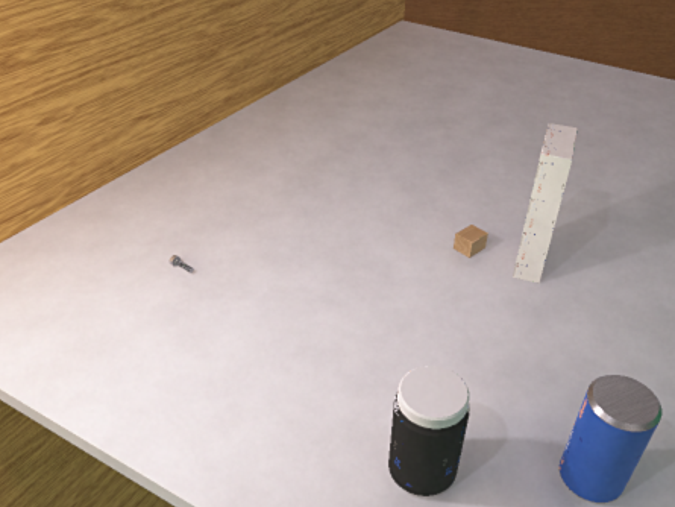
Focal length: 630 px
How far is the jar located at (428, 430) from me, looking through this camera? 21.6 inches
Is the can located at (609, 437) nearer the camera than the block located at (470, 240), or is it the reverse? the can
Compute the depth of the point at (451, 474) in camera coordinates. 23.5 inches
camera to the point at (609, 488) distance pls 22.9 inches
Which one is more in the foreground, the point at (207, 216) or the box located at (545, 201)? the box located at (545, 201)
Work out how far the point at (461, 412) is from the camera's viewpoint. 21.5 inches
